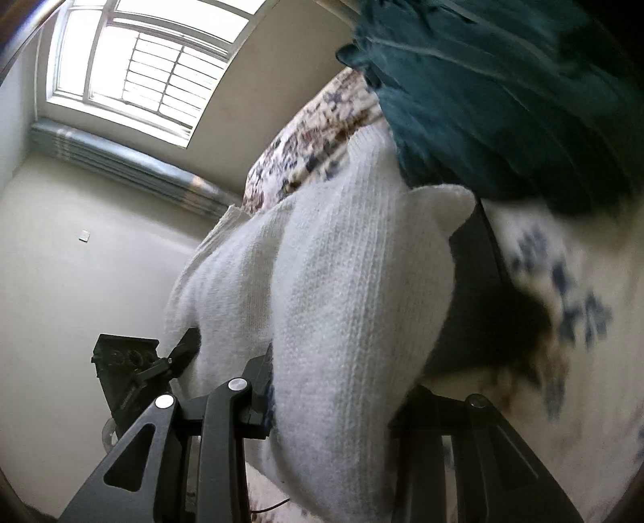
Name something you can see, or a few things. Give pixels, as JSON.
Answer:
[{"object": "window", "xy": [141, 68]}]

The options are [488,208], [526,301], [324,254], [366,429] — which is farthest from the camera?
[488,208]

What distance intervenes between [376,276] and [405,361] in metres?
0.03

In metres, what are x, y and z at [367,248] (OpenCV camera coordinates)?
(0.013, -0.007, 0.071)

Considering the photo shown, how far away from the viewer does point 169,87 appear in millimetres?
1048

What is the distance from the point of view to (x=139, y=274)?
182.8cm

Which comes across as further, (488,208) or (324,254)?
(488,208)

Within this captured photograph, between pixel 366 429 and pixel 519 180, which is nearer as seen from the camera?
pixel 366 429

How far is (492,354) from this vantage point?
5.26 inches

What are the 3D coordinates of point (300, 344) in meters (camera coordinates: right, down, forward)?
(-0.006, 0.022, 0.074)

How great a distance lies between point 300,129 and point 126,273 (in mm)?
1929

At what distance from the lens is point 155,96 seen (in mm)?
1081

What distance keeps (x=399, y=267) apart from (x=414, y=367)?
31 mm

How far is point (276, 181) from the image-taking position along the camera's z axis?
100.1cm

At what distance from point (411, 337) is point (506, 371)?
0.12 metres

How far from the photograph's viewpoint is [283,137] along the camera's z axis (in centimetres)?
118.4

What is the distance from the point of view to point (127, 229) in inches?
69.87

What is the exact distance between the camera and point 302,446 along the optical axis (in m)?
0.06
